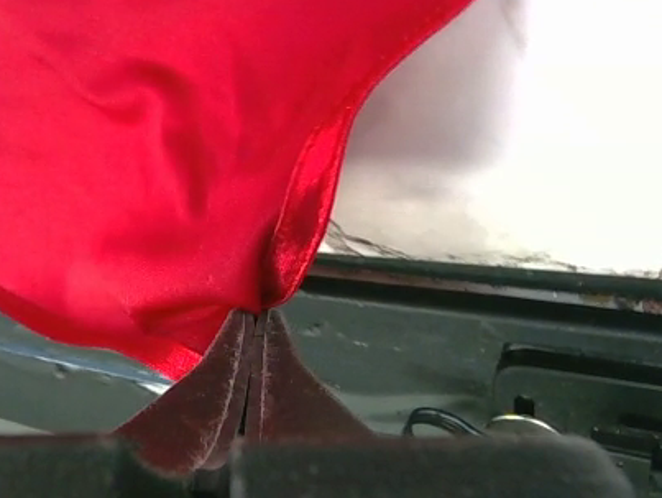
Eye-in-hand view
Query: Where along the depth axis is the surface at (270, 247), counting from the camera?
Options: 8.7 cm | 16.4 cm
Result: 16.4 cm
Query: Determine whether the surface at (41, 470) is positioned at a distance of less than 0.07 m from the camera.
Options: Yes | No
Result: Yes
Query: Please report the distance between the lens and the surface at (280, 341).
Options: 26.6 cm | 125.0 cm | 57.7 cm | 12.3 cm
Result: 12.3 cm
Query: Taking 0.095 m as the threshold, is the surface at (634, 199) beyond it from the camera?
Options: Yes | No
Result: Yes
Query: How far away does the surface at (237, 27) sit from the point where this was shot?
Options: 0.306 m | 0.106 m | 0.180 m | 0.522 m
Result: 0.180 m
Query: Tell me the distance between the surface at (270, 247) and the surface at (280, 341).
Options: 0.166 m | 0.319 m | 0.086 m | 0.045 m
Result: 0.045 m
